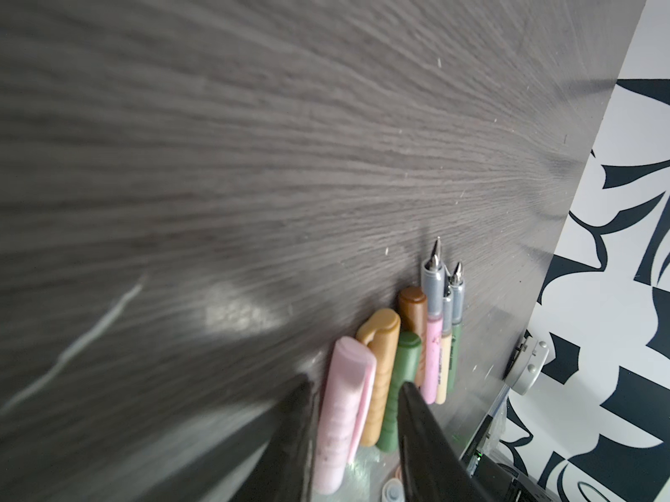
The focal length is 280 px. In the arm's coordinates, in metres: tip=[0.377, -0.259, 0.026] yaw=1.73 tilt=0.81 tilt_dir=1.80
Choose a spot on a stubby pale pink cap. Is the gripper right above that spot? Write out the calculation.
Stubby pale pink cap: pixel (346, 403)
Where the gripper would land: (350, 399)
Error right in the image ≈ -0.001 m
Error up in the image ≈ -0.001 m
Image right, in the arm's axes = (cos(yaw), sin(yaw)) = (cos(1.73), sin(1.73)) = (-0.159, 0.987)
Image up, in the arm's axes = (-sin(yaw), cos(yaw)) = (-0.987, -0.159)
Move = error right · image right + error up · image up = -0.001 · (-0.159, 0.987) + (-0.001) · (-0.987, -0.159) = (0.001, -0.001) m
Target = tip + move = (0.377, -0.259) + (0.001, -0.001) = (0.378, -0.260) m
Distance to move = √(0.001² + (-0.001)²) = 0.001 m
Lined up (within 0.02 m)? 0.001 < 0.02, so yes
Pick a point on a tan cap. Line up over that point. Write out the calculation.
Tan cap: pixel (380, 357)
Where the gripper would land: (350, 399)
Error right in the image ≈ 0.017 m
Error up in the image ≈ 0.005 m
Image right, in the arm's axes = (cos(yaw), sin(yaw)) = (cos(1.73), sin(1.73)) = (-0.159, 0.987)
Image up, in the arm's axes = (-sin(yaw), cos(yaw)) = (-0.987, -0.159)
Move = error right · image right + error up · image up = 0.017 · (-0.159, 0.987) + 0.005 · (-0.987, -0.159) = (-0.008, 0.016) m
Target = tip + move = (0.377, -0.259) + (-0.008, 0.016) = (0.369, -0.243) m
Distance to move = √((-0.008)² + 0.016²) = 0.018 m
Lined up to begin with (within 0.02 m)? 0.018 < 0.02, so yes
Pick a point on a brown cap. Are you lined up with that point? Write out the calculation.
Brown cap: pixel (413, 303)
Where the gripper would land: (350, 399)
Error right in the image ≈ 0.041 m
Error up in the image ≈ 0.014 m
Image right, in the arm's axes = (cos(yaw), sin(yaw)) = (cos(1.73), sin(1.73)) = (-0.159, 0.987)
Image up, in the arm's axes = (-sin(yaw), cos(yaw)) = (-0.987, -0.159)
Move = error right · image right + error up · image up = 0.041 · (-0.159, 0.987) + 0.014 · (-0.987, -0.159) = (-0.020, 0.038) m
Target = tip + move = (0.377, -0.259) + (-0.020, 0.038) = (0.357, -0.221) m
Distance to move = √((-0.020)² + 0.038²) = 0.043 m
Lined up (within 0.02 m)? 0.043 ≥ 0.02, so no
